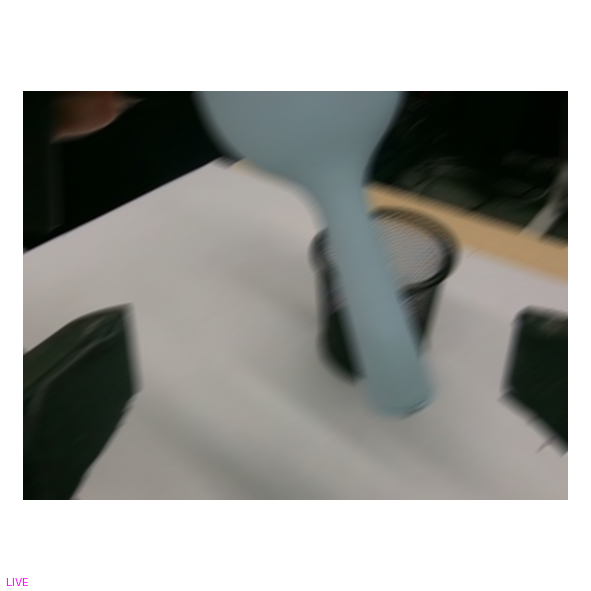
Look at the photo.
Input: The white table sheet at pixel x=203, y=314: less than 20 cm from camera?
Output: no
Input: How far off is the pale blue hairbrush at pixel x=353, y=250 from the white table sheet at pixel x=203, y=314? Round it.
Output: 24 cm
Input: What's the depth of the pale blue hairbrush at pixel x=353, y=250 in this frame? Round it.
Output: 14 cm
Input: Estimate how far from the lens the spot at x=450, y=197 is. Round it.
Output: 170 cm
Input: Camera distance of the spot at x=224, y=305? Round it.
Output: 36 cm
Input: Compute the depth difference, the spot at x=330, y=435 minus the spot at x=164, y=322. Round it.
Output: -9 cm
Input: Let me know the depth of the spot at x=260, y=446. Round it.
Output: 26 cm
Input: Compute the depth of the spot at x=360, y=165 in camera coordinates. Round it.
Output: 14 cm
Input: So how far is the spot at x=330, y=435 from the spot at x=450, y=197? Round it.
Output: 167 cm
